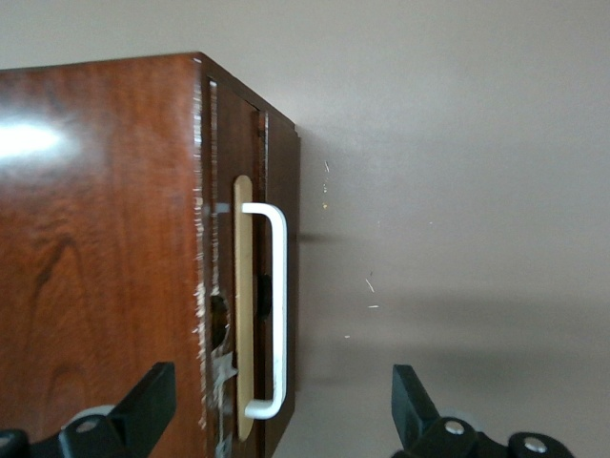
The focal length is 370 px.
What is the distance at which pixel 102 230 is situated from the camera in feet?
0.79

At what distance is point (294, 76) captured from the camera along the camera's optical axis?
1.358ft

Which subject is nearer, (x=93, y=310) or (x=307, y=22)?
(x=93, y=310)

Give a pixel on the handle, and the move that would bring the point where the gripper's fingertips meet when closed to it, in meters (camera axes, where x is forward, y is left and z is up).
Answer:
(277, 305), offset (0.105, 0.012, 0.009)

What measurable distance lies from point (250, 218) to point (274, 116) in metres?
0.11

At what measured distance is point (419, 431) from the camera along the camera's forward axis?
112 millimetres

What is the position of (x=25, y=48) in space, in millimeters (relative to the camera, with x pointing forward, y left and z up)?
(495, 381, 249)

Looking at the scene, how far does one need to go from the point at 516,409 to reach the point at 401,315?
0.501 feet

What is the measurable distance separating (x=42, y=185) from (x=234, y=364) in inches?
7.14

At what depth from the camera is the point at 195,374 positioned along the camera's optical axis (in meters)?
0.23

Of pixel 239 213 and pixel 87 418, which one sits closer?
pixel 87 418

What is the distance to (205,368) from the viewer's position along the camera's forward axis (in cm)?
23.2

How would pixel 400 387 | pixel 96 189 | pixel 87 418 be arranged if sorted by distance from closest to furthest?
pixel 87 418
pixel 400 387
pixel 96 189

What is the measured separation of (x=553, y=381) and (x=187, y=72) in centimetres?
43.9

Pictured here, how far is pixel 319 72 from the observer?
0.41 meters

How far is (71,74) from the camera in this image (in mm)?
238

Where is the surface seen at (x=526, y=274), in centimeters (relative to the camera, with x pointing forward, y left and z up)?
(37.5, -22.4, -4.2)

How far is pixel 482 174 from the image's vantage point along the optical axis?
1.239 ft
